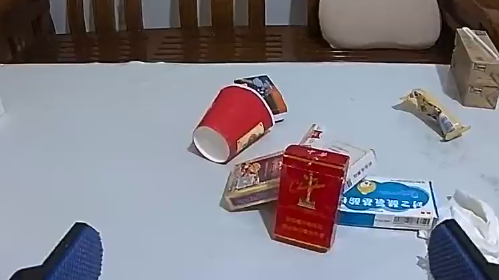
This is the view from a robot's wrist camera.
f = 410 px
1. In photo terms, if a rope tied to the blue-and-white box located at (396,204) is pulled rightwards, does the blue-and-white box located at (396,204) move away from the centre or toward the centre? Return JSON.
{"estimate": "away from the centre"}
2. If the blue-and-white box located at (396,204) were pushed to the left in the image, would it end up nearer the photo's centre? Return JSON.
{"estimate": "yes"}
